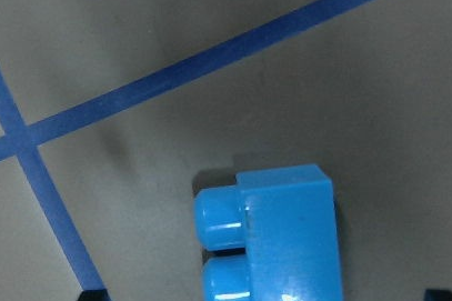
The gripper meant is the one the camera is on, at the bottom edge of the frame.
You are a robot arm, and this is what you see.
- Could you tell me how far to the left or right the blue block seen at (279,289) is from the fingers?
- right: 0.6 cm
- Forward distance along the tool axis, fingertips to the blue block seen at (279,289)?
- 2.4 cm
